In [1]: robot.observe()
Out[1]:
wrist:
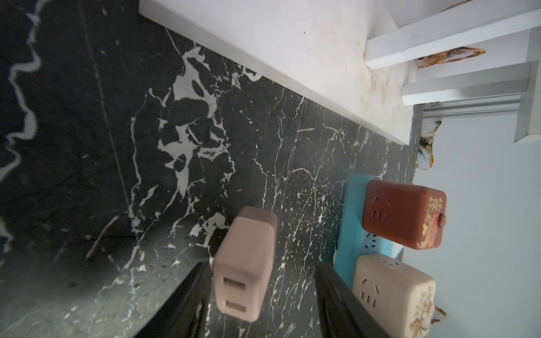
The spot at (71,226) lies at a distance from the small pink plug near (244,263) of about 0.076 m.
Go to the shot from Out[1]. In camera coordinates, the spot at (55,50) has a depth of 0.075 m.
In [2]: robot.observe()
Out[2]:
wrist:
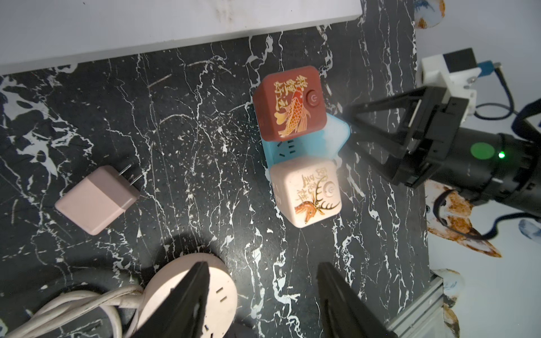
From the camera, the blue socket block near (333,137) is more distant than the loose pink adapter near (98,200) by 0.074 m.
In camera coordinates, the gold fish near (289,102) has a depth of 0.164 m.
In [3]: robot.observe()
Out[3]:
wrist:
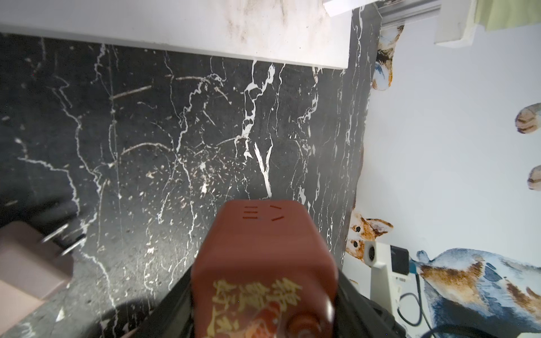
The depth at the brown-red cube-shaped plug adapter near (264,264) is 0.063 m.
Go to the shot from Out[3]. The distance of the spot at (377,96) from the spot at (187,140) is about 0.521 m.
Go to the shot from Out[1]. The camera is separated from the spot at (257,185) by 0.147 m.
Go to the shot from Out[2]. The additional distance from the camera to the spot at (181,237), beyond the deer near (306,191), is 0.039 m.
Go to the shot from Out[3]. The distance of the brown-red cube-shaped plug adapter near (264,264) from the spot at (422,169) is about 0.549 m.
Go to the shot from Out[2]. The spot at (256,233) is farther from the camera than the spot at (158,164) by 0.048 m.
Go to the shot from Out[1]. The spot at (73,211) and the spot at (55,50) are 0.062 m apart.
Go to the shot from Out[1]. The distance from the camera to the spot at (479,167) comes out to 0.471 m.
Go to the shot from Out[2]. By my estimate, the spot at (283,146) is 0.227 m from the camera.
